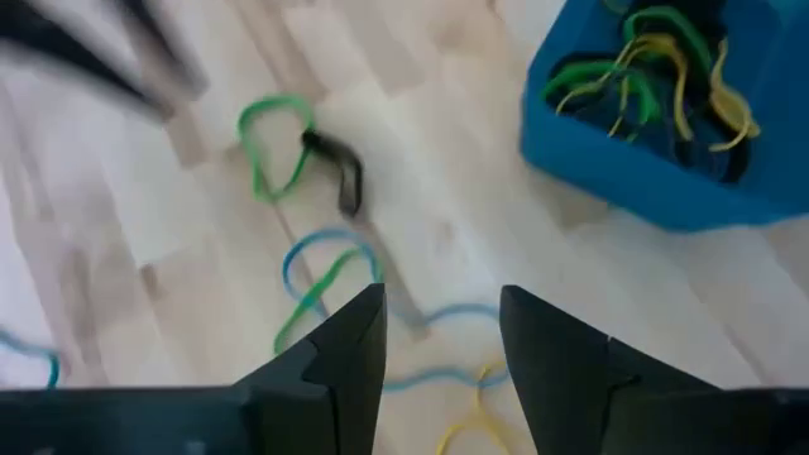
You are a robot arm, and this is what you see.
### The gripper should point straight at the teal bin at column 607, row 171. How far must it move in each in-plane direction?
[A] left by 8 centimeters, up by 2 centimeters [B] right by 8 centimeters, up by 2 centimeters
[B]

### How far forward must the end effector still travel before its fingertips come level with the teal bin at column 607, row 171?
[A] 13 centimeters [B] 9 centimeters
[B]

